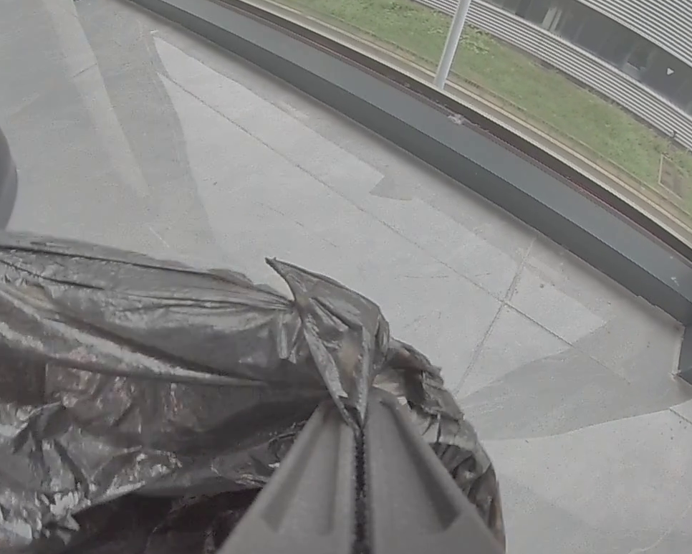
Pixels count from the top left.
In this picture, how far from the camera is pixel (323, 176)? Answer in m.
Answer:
That's 0.48 metres.
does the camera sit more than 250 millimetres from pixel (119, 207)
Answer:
yes
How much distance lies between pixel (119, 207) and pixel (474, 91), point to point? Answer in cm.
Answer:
51 centimetres or so.
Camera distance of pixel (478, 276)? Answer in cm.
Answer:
About 43 centimetres.
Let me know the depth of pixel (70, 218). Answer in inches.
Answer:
Looks like 16 inches.
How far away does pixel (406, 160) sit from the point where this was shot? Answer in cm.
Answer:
Somewhere near 50 centimetres.
